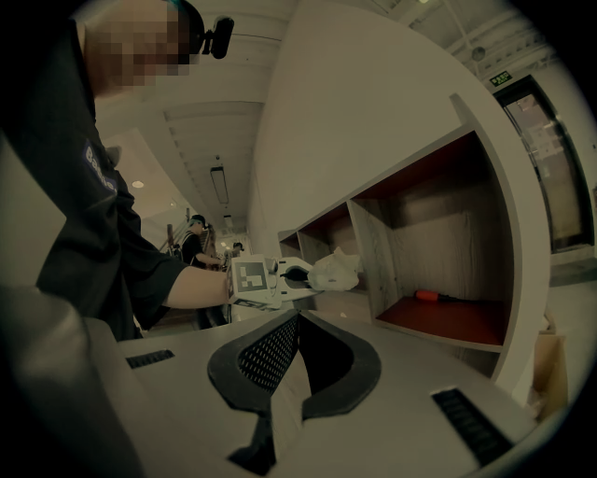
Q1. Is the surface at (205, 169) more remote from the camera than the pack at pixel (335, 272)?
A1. Yep

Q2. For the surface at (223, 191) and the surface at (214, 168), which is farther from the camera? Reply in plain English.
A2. The surface at (223, 191), I'd say.

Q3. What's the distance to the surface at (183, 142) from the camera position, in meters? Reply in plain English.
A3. It's roughly 1.34 meters from the lens.

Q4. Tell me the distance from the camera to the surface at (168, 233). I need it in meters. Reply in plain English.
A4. The depth is 3.26 meters.

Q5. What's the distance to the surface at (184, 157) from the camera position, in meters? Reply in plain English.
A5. I'd estimate 1.58 meters.

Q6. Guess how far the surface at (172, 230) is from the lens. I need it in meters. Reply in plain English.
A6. Maybe 3.43 meters.

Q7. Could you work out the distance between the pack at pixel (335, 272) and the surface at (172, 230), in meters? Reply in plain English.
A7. Estimated: 5.07 meters.

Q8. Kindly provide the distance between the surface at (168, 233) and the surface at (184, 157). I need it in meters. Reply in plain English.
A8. Close to 2.92 meters.

